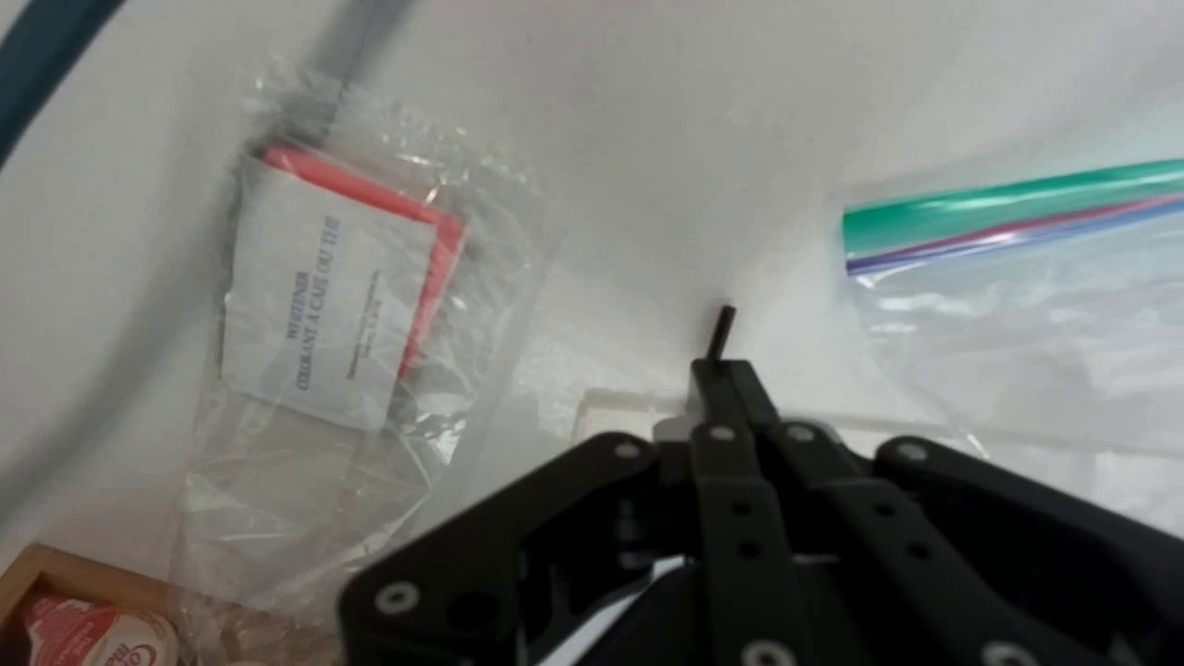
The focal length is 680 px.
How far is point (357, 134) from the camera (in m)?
0.146
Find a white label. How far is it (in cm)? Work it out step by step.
Position in the image: (330, 255)
Edges: (233, 274), (411, 324)
Span in pixels = √((411 - 233)² + (324 - 274)²) = 185 px
Actual span ≈ 4.2 cm
Depth = focal length · actual span / span in pixels = 680 · 4.2 / 185 = 15.4 cm
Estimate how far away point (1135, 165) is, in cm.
15.8
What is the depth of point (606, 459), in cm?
11.6
